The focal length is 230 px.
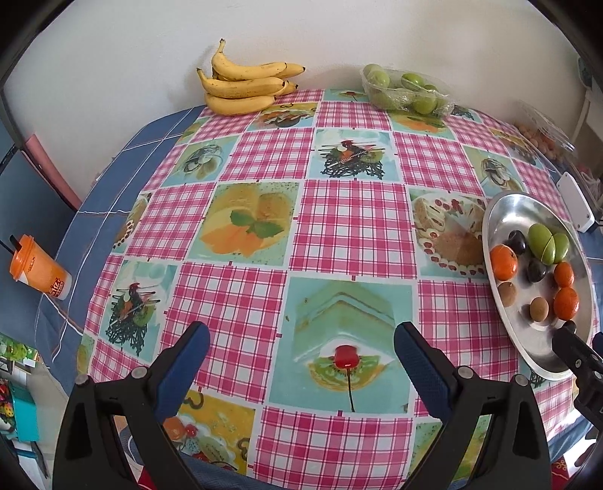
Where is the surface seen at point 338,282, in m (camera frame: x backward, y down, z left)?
(-0.209, 0.021, -0.035)

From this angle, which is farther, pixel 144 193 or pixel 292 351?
pixel 144 193

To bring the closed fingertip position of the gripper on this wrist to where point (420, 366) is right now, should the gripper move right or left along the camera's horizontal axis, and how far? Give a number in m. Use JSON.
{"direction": "right", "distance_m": 0.049}

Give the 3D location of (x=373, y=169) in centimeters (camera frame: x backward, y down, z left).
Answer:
(-27.5, -11.7, -9.5)

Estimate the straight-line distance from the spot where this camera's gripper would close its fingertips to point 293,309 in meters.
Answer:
0.073

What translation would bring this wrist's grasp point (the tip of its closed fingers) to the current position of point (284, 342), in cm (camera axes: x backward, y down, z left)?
(-5.8, 3.7, 1.4)

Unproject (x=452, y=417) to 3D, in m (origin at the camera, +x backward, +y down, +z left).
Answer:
(-0.044, 0.046, -0.044)

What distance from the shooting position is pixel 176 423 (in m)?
0.154

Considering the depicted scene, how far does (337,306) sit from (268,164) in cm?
21.8

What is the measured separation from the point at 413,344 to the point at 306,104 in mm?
465

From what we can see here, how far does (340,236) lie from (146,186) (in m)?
0.355

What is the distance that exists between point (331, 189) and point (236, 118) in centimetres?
30.6

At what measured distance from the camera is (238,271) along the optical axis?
22.9 cm

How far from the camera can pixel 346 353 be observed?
0.581ft

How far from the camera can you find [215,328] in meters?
0.201

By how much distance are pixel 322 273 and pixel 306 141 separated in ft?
0.714

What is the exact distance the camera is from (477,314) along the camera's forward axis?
17.1 centimetres

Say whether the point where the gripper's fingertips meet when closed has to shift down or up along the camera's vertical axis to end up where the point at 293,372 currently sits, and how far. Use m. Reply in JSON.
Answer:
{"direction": "down", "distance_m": 0.058}

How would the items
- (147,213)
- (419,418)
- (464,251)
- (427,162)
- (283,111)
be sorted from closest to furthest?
(419,418)
(464,251)
(427,162)
(147,213)
(283,111)

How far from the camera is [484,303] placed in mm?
174

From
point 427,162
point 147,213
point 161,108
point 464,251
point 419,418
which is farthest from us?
point 161,108

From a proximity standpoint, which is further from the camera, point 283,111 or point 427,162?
point 283,111

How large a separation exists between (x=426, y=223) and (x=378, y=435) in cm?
21.5

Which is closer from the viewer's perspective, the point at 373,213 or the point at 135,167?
the point at 373,213

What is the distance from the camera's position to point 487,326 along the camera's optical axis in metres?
0.163

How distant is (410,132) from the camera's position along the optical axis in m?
0.306

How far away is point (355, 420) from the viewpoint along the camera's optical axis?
5.79 inches
